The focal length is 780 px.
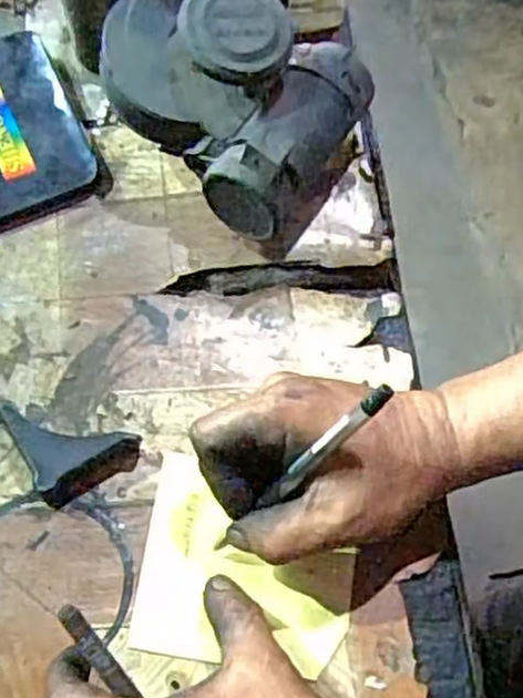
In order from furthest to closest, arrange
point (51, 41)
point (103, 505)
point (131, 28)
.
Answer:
1. point (51, 41)
2. point (131, 28)
3. point (103, 505)

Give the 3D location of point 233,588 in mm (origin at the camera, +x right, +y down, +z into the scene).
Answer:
(-14, 117, 370)

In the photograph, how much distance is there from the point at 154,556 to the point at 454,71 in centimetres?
149.5

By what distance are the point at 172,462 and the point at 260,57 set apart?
0.713 feet

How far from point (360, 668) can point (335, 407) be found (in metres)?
0.137

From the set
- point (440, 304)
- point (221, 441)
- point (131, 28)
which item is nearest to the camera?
point (221, 441)

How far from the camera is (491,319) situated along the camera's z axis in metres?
1.436

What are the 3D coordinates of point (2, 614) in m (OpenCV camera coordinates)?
(-0.128, 0.131, 0.367)

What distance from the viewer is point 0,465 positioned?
403mm

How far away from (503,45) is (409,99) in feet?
0.660

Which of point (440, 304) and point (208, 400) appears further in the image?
point (440, 304)

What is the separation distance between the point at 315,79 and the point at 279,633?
0.978ft

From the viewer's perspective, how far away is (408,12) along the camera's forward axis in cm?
171.9

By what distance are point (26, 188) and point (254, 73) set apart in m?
0.158

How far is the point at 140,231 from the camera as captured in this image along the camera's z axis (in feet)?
1.565

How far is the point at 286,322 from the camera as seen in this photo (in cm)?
45.8

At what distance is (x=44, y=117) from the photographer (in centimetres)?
49.1

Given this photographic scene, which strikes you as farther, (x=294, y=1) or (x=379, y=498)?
(x=294, y=1)

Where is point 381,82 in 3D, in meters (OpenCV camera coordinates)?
(0.248, -0.558, 1.724)

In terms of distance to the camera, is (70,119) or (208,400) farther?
(70,119)

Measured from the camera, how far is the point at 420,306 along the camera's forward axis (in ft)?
4.691

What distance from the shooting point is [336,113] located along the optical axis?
1.467 ft

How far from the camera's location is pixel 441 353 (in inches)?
55.96
